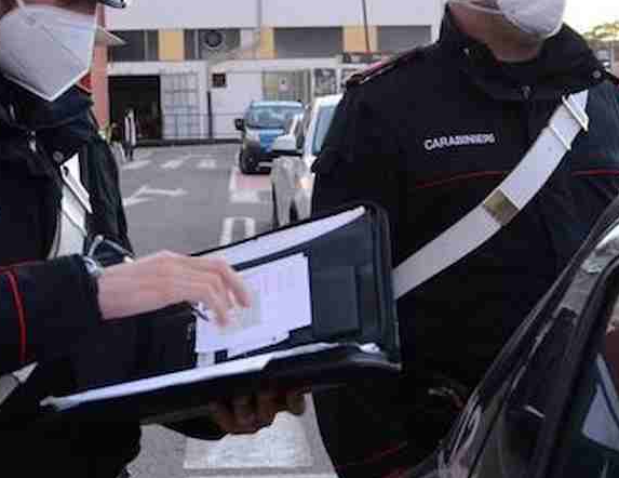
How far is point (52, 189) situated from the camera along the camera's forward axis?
2263 mm

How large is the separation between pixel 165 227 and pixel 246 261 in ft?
59.9

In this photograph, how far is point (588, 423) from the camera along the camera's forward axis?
5.96 feet

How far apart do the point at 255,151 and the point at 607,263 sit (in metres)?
32.4

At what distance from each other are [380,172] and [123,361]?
4.22 ft

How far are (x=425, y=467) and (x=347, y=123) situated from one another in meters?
1.21

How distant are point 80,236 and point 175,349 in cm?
27

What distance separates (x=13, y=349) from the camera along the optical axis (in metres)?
1.92

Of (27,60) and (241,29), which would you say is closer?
(27,60)

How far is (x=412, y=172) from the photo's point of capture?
332 cm

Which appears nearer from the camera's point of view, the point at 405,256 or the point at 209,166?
the point at 405,256

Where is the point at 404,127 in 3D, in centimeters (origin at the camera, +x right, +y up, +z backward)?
(22, 26, -332)

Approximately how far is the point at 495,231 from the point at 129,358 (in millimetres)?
1269

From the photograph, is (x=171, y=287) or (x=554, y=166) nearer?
(x=171, y=287)

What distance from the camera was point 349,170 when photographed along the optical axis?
3.39 meters

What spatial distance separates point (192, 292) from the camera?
1.99m

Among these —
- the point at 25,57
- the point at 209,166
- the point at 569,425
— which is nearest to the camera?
the point at 569,425

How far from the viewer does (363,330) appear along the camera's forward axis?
212cm

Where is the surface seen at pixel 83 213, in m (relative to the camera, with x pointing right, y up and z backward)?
(-0.38, 0.04, -2.38)

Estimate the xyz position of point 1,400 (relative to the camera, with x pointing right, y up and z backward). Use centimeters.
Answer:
(-44, -23, -203)

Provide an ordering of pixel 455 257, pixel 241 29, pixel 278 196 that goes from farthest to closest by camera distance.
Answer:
pixel 241 29, pixel 278 196, pixel 455 257

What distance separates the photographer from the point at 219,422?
2296 millimetres

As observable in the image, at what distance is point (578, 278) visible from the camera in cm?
199
